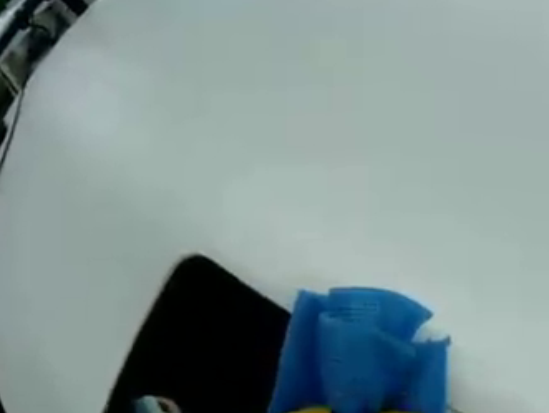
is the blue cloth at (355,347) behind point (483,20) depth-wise No
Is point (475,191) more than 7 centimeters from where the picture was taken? Yes
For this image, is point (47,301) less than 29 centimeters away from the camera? Yes
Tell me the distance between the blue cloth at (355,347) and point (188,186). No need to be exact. The distance is about 14 centimeters.
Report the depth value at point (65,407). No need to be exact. Around 18 centimeters.
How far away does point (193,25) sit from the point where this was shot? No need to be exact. 28 centimeters or so.
